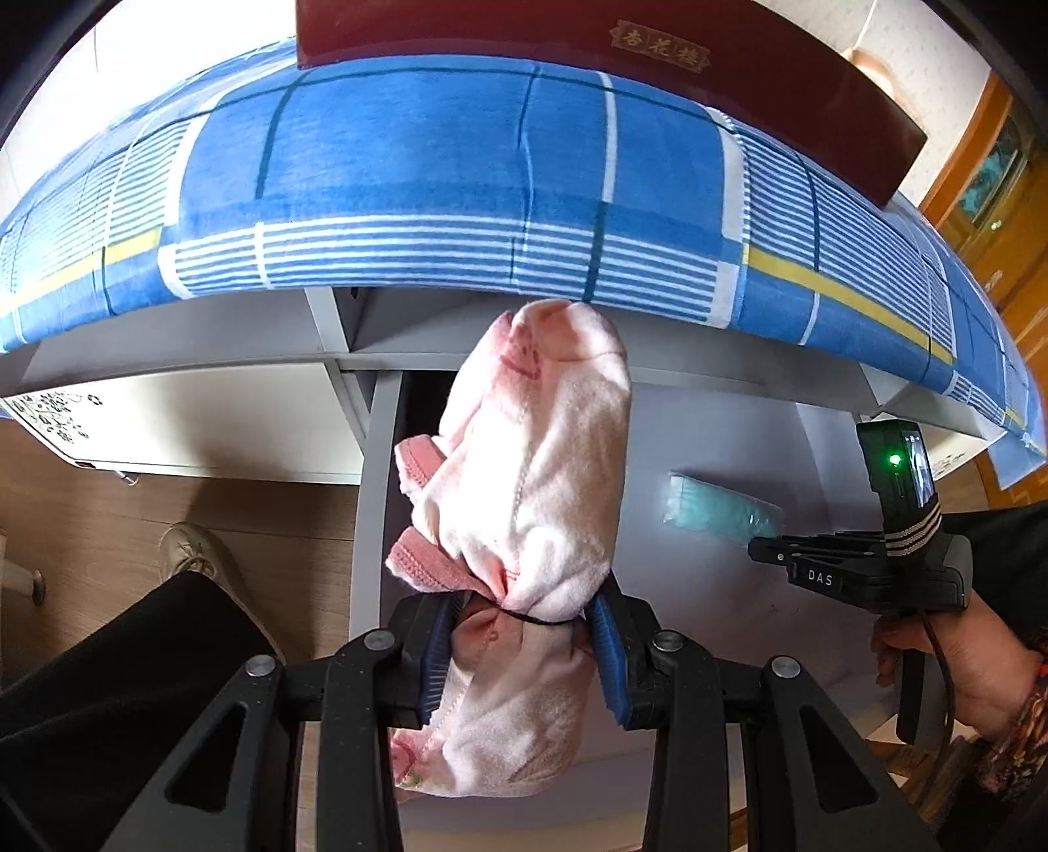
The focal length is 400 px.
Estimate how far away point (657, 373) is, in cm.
29.1
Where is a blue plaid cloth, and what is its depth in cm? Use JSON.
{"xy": [475, 173], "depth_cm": 10.7}
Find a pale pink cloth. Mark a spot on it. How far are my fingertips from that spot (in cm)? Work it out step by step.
Where the fingertips would meet: pixel (514, 555), depth ~ 13.1 cm
Pale pink cloth: pixel (515, 492), depth ~ 9.0 cm
Forward = object depth - fingertip depth = 9.0 - 13.1 = -4.1 cm
Right of the fingertips ~ 0.0 cm
Down from the fingertips ~ -2.5 cm
Distance = sqrt(forward**2 + right**2 + down**2) = sqrt((-4.1)**2 + 0.0**2 + (-2.5)**2) = 4.8 cm
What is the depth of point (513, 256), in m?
0.124
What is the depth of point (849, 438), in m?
0.378
